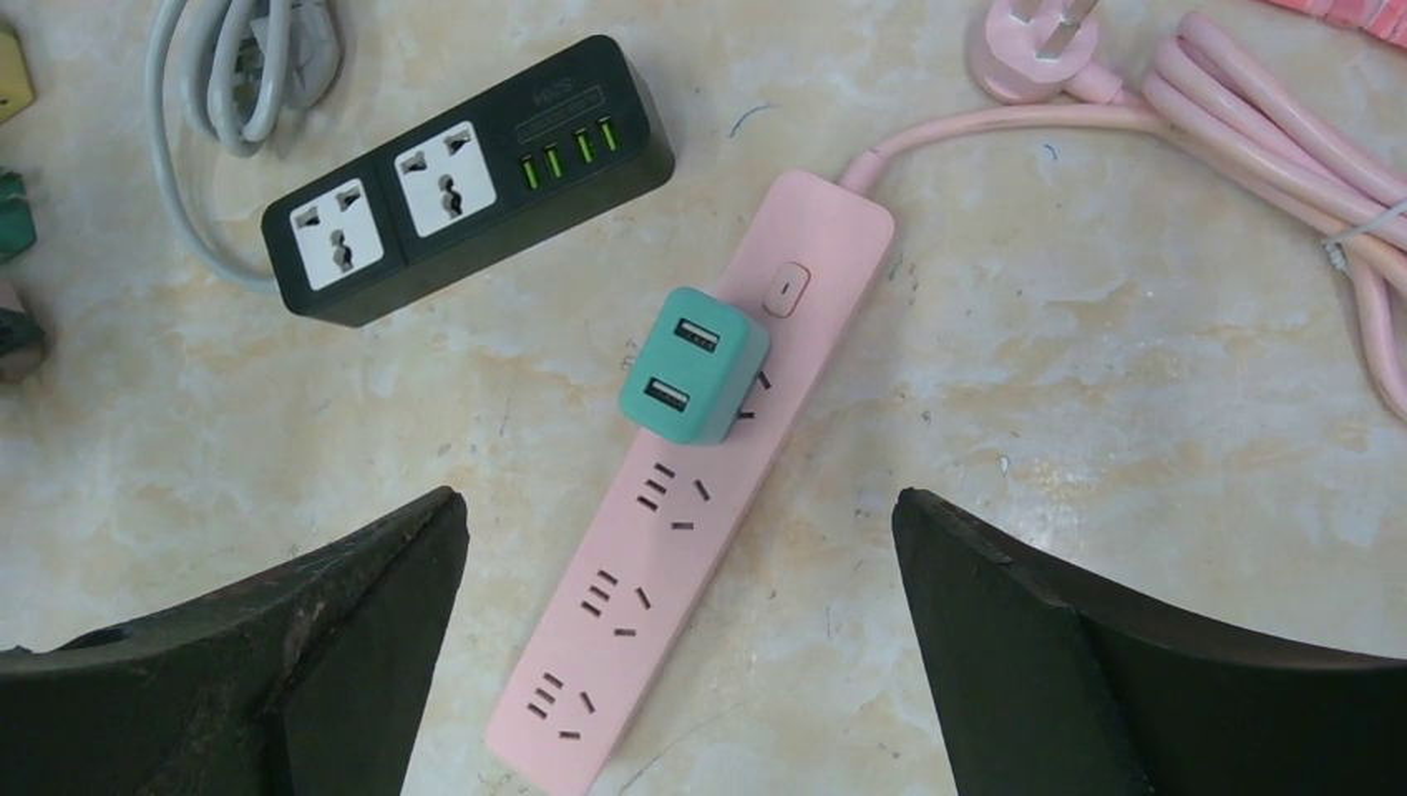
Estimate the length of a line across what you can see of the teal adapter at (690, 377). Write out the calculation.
Physical span ≈ 3.9 cm
Edges: (662, 435), (727, 305)
Span in the image = √((727 - 662)² + (435 - 305)²) = 145 px
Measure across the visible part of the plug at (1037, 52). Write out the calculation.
Physical span ≈ 3.9 cm
Edges: (969, 52), (1094, 52)
Span in the image = 1094 - 969 = 125 px
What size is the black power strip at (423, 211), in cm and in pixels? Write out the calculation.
Physical span ≈ 16.0 cm
Edges: (279, 284), (651, 98)
Span in the image = √((651 - 279)² + (284 - 98)²) = 416 px
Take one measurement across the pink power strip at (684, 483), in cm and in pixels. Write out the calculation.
Physical span ≈ 4.3 cm
Edges: (630, 454), (742, 515)
Span in the image = √((742 - 630)² + (515 - 454)²) = 128 px
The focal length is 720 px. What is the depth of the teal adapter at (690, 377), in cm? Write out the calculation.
Depth = focal length × physical span / span in the image = 720 × 3.9 / 145 = 19.4 cm
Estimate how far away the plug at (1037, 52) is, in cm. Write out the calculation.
Depth = focal length × physical span / span in the image = 720 × 3.9 / 125 = 22.5 cm
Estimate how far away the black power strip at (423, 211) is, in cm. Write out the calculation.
Depth = focal length × physical span / span in the image = 720 × 16.0 / 416 = 27.7 cm
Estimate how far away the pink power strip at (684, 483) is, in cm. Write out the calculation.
Depth = focal length × physical span / span in the image = 720 × 4.3 / 128 = 24.2 cm
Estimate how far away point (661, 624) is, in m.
0.240
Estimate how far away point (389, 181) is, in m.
0.267
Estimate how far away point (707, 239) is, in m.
0.271
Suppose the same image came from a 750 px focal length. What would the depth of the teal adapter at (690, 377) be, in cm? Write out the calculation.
Depth = focal length × physical span / span in the image = 750 × 3.9 / 145 = 20.2 cm
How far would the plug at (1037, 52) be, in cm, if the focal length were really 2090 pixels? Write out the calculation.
Depth = focal length × physical span / span in the image = 2090 × 3.9 / 125 = 65.2 cm
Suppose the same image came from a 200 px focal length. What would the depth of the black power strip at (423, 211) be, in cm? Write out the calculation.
Depth = focal length × physical span / span in the image = 200 × 16.0 / 416 = 7.7 cm
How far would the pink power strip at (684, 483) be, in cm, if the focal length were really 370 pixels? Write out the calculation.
Depth = focal length × physical span / span in the image = 370 × 4.3 / 128 = 12.4 cm
